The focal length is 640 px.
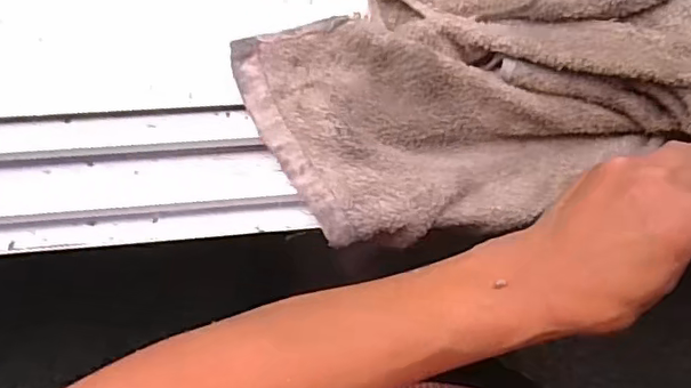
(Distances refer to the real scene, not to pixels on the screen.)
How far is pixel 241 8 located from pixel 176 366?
212 millimetres

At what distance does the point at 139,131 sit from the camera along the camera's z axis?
379mm

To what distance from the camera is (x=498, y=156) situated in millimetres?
362

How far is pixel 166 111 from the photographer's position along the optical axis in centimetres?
38.4

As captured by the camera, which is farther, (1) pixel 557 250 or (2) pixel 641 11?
(2) pixel 641 11

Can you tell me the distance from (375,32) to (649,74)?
0.15 m

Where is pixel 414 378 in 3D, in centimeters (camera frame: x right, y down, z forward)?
(3.3, 8.6, 29.8)

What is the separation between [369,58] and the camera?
1.216 ft

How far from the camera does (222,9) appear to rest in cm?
39.3

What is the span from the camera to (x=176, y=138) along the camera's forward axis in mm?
377

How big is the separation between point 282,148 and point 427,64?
9.2 centimetres

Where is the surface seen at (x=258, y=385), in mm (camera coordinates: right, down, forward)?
(-37, 85, 294)

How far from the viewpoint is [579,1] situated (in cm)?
33.7

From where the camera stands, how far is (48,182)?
380 millimetres

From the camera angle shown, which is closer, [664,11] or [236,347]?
[236,347]

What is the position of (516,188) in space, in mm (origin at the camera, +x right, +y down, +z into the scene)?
(97, -3, 350)

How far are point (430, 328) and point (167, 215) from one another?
0.533ft

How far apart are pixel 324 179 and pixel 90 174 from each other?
132 mm

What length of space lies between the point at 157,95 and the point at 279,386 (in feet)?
0.61

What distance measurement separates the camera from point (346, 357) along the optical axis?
0.30 meters
